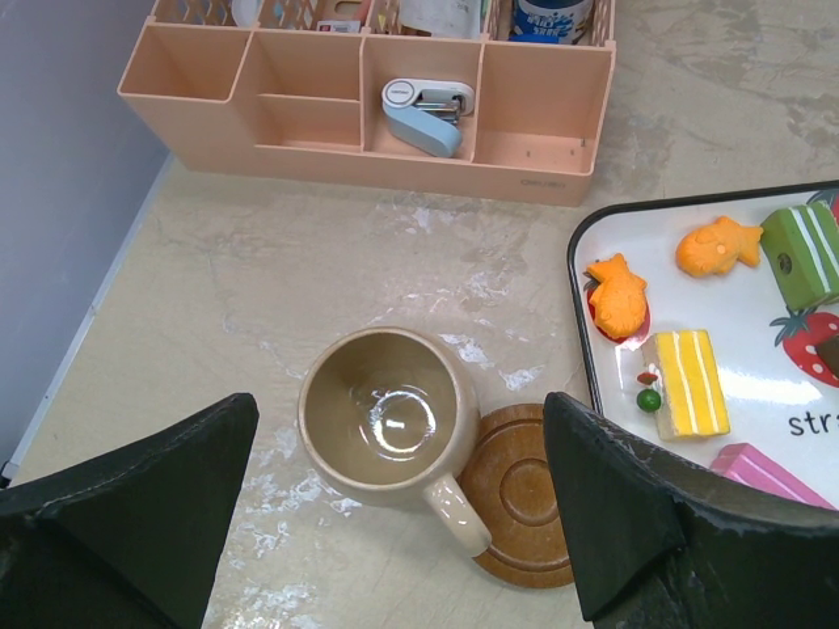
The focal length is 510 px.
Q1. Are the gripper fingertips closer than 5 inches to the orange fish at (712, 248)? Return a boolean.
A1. False

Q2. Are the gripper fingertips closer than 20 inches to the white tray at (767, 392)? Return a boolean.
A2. True

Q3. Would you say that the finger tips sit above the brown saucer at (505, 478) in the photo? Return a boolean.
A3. True

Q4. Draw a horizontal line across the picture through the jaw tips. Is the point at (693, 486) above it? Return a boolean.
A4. False

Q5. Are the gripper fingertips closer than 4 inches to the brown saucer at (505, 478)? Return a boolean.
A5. False

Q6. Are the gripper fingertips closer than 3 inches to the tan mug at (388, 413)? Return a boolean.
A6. False

